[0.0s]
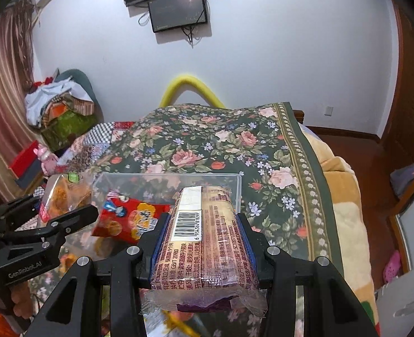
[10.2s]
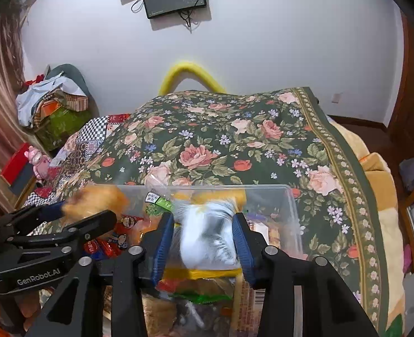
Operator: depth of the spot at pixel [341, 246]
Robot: 5.6 in
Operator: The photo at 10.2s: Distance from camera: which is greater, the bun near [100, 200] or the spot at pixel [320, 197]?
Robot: the spot at pixel [320, 197]
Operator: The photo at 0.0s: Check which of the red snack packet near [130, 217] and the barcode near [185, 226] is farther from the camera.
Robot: the red snack packet
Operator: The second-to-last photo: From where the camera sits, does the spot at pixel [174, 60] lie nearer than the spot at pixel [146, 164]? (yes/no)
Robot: no
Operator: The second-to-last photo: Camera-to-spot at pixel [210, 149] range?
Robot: 16.1 in
